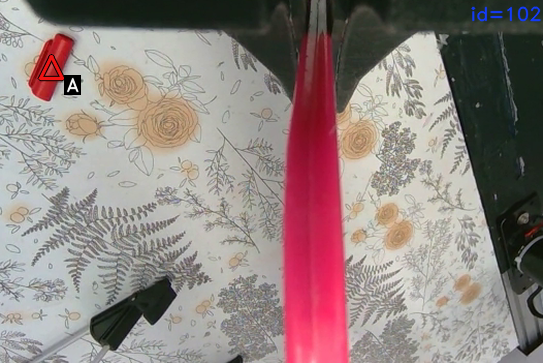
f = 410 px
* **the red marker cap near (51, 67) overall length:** 4.3 centimeters
